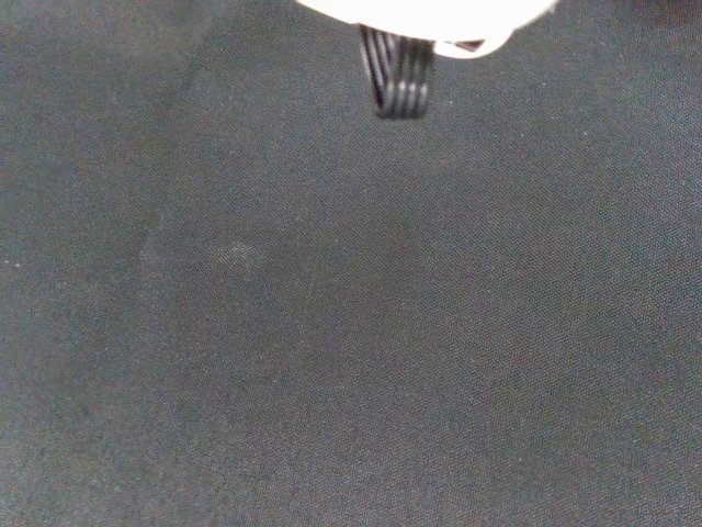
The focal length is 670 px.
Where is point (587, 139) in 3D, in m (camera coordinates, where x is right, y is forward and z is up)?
(0.069, 0.200, 0.037)

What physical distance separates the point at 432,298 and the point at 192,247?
0.076 metres

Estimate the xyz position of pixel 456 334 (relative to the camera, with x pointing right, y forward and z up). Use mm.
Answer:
(30, 195, -20)

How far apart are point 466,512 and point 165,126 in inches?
5.88

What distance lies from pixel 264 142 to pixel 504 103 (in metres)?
0.075

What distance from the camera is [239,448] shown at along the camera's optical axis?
0.197 m

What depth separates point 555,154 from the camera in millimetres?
201

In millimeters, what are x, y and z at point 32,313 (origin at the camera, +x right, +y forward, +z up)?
(-101, 212, -15)

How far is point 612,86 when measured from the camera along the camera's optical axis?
202 millimetres

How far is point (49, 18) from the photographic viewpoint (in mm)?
228

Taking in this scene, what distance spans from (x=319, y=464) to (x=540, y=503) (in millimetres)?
62

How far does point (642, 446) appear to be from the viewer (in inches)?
7.25

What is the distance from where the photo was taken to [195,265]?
20.9cm

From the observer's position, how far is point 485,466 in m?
0.188

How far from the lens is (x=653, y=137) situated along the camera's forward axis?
19.8 cm

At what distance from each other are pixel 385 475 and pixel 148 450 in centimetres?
7.1

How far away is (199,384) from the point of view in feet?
0.662

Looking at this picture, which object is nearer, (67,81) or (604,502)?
(604,502)

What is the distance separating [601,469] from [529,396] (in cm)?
2.6
